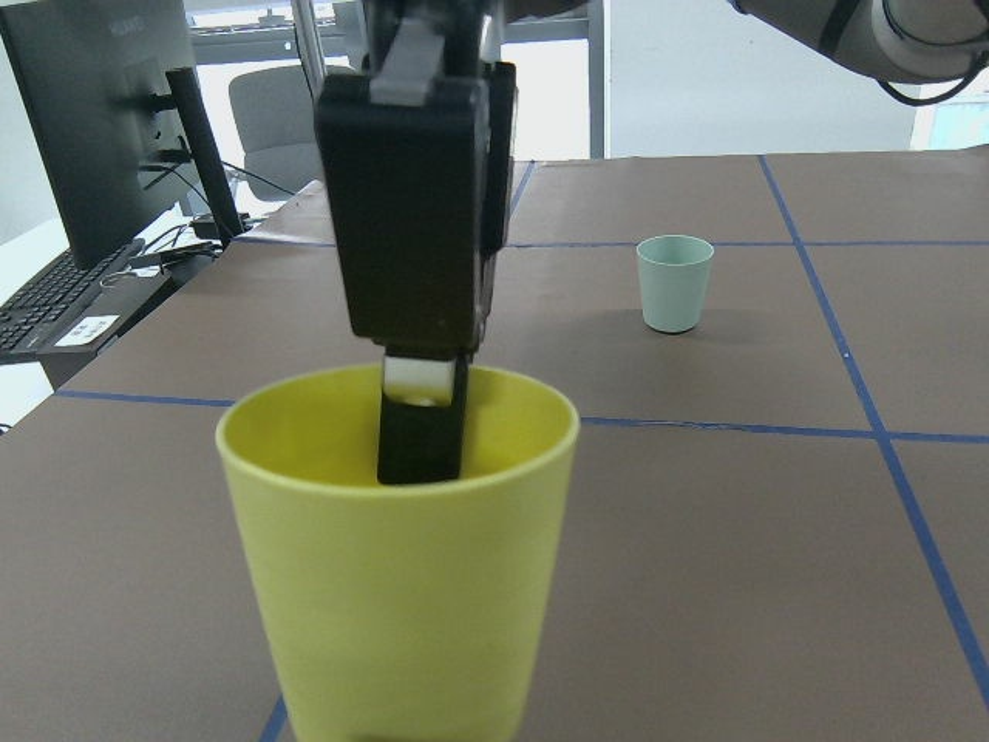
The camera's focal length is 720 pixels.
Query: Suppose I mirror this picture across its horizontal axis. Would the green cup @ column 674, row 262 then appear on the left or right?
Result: right
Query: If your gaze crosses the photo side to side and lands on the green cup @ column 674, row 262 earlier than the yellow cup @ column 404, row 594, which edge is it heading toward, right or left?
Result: left
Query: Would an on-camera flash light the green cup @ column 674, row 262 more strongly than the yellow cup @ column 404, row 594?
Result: no
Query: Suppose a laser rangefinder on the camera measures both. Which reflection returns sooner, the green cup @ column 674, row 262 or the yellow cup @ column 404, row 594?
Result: the yellow cup
